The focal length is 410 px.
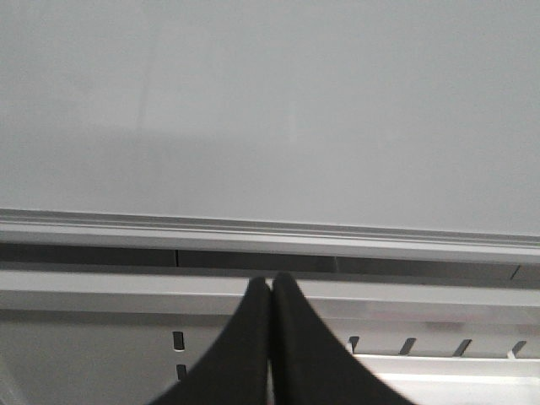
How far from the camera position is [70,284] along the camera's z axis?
0.259m

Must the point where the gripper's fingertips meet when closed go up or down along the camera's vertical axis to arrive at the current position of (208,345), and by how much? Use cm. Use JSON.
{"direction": "down", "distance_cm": 8.4}

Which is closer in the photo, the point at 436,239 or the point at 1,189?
the point at 1,189

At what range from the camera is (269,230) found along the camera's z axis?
233 mm

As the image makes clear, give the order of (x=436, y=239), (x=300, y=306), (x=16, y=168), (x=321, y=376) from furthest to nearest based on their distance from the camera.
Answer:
(x=436, y=239) → (x=16, y=168) → (x=300, y=306) → (x=321, y=376)

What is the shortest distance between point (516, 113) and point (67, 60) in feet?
0.846

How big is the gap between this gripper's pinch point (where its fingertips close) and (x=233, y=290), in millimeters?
162

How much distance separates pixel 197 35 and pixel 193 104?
36 mm

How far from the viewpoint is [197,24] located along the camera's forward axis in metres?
0.219

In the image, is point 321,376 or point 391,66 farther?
point 391,66

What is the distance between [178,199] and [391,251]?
12.6cm

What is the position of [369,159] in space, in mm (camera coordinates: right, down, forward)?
(56, -20, 238)

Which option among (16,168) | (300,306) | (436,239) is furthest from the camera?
(436,239)

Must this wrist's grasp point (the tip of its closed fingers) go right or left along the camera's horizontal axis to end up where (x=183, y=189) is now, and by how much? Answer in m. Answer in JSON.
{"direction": "left", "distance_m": 0.050}

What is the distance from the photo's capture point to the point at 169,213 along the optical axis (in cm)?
22.8

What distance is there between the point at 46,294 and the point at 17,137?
0.335ft

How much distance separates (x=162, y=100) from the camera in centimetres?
22.0

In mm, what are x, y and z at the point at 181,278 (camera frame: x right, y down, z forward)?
(-59, 54, 265)

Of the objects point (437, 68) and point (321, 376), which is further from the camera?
point (437, 68)

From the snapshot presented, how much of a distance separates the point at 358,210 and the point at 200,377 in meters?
0.184

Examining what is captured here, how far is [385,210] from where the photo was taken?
24.3cm

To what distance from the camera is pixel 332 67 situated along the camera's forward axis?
229 mm

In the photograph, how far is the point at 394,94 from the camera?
23.5cm

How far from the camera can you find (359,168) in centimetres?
23.8

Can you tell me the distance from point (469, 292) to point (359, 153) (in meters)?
0.118

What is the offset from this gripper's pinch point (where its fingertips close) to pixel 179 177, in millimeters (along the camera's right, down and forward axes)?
(-52, -41, 109)

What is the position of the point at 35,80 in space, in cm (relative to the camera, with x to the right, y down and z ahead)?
(-12.1, -5.7, 21.2)
